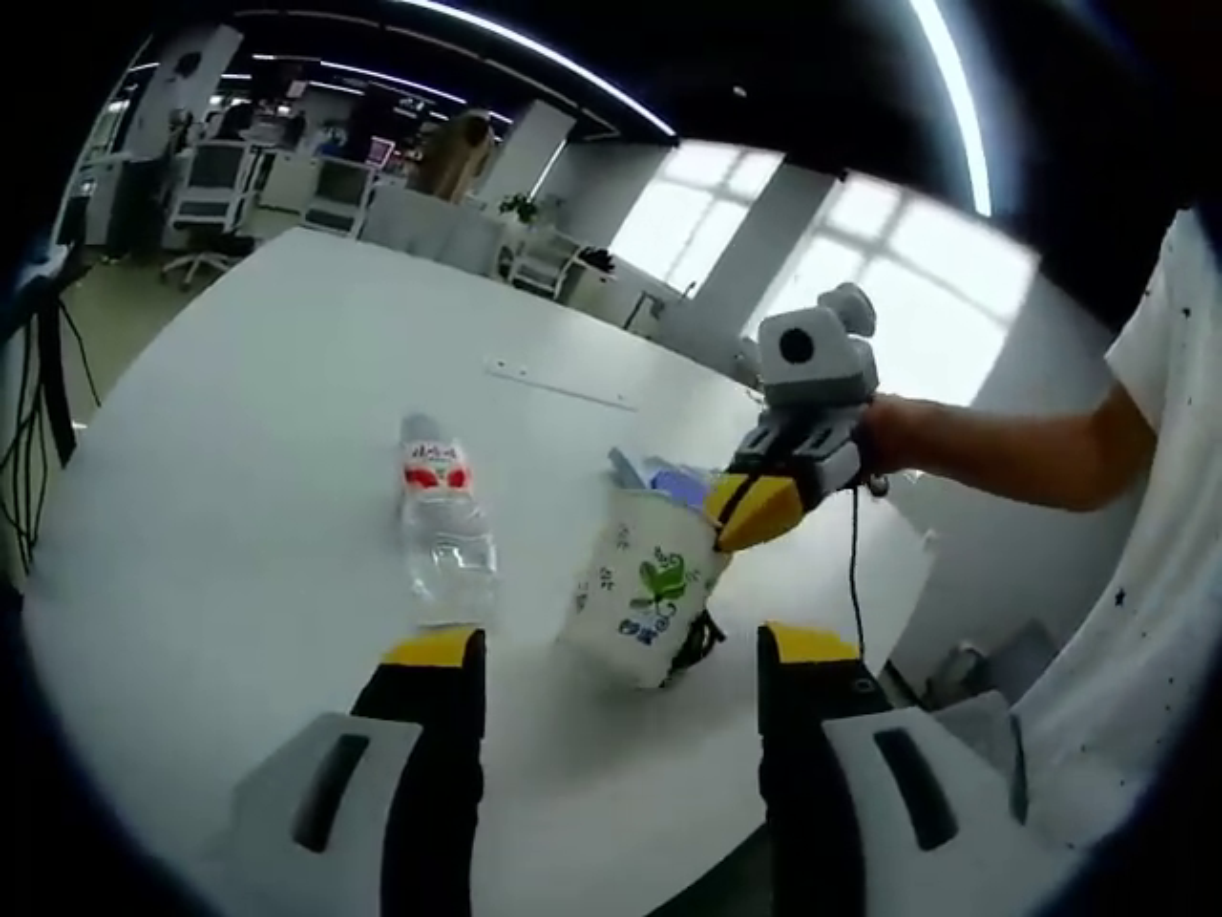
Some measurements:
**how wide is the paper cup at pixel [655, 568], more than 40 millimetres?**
yes

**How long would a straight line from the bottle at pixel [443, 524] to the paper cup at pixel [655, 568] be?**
129 millimetres

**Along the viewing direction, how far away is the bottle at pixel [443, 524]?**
218 millimetres

